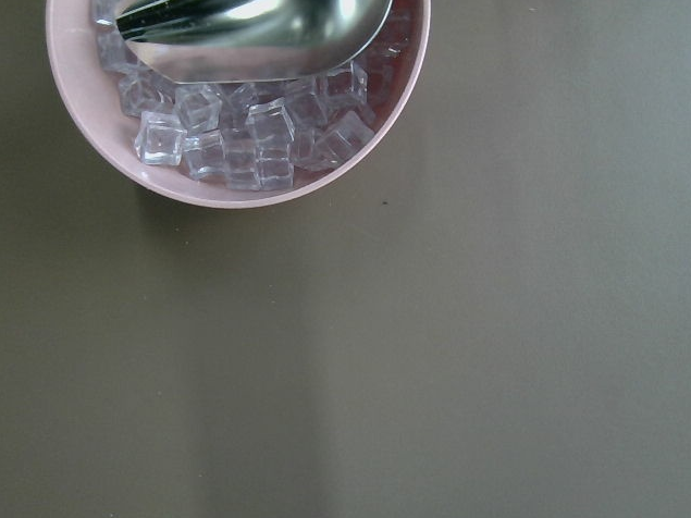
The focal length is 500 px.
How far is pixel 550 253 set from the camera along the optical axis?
34.2 cm

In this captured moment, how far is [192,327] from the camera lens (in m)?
0.358

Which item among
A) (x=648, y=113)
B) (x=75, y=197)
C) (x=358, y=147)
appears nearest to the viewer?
(x=358, y=147)

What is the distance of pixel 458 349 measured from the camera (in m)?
0.347

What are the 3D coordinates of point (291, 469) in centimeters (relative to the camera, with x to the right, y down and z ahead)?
(-3.8, 14.8, 35.5)

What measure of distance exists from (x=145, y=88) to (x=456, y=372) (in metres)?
0.269

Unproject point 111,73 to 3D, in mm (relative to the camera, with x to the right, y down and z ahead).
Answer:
(-138, -110, 297)

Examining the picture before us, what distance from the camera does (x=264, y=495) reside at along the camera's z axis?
35.6 cm

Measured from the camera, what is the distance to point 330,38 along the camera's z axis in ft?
0.826

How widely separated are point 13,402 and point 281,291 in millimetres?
213

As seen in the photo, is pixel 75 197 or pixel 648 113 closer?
pixel 648 113

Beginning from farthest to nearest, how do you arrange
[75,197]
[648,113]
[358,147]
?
[75,197] → [648,113] → [358,147]

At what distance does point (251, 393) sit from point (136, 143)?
183mm

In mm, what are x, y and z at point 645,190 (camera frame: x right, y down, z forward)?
(203, -46, 338)

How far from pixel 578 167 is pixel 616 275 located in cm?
7.8

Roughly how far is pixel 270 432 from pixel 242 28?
26.0 cm

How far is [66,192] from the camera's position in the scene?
1.189ft

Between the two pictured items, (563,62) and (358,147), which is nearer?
(358,147)

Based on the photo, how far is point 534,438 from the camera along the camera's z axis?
34.4 centimetres

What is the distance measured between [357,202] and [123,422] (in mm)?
230

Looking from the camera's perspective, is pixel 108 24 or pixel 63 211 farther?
pixel 63 211

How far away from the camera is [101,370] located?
14.25 inches

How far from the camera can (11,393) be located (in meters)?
0.366
